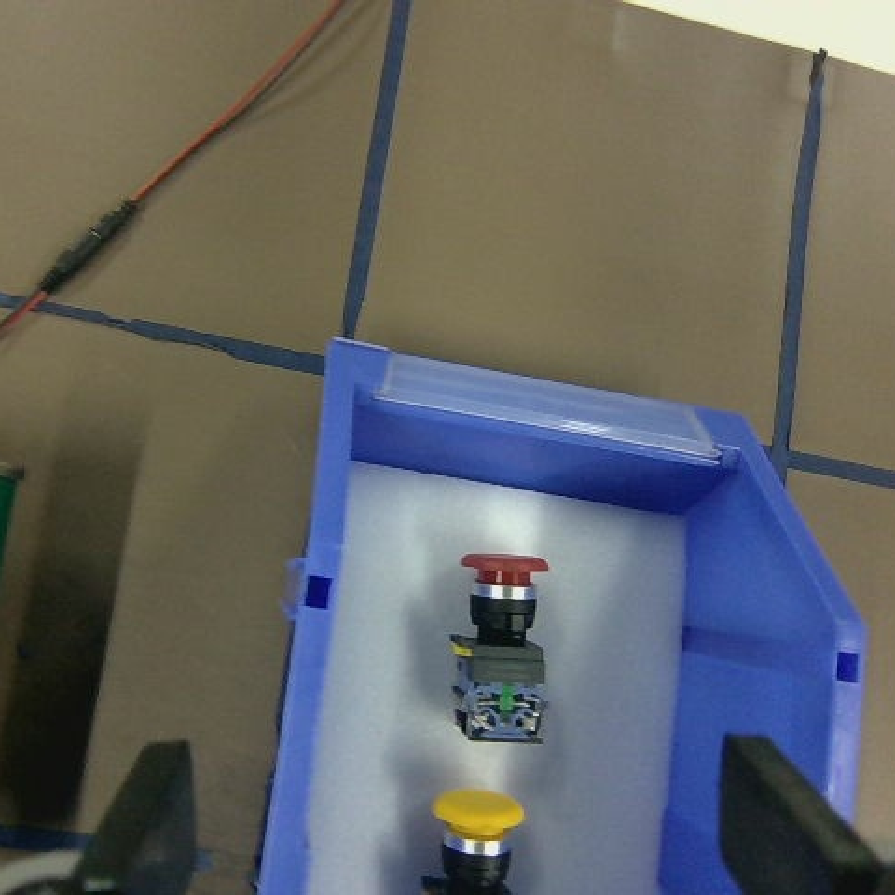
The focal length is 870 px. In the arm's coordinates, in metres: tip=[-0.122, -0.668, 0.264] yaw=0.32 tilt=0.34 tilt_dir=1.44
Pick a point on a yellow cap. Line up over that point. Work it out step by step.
Yellow cap: at (472, 812)
Going straight down, the gripper lands at: (340, 676)
Offset right in the image ≈ 0.053 m
Offset up in the image ≈ -0.056 m
Image right, in the arm's axes = (cos(yaw), sin(yaw)) = (cos(0.32), sin(0.32)) = (0.949, 0.315)
Image up, in the arm's axes = (-sin(yaw), cos(yaw)) = (-0.315, 0.949)
Move = offset right · image right + offset up · image up = 0.053 · (0.949, 0.315) + (-0.056) · (-0.315, 0.949) = (0.068, -0.036) m
Target = tip + move = (-0.122, -0.668) + (0.068, -0.036) = (-0.054, -0.704) m
Distance to move = √(0.068² + (-0.036)²) = 0.077 m
Lined up to begin with (within 0.02 m)? 0.077 ≥ 0.02, so no
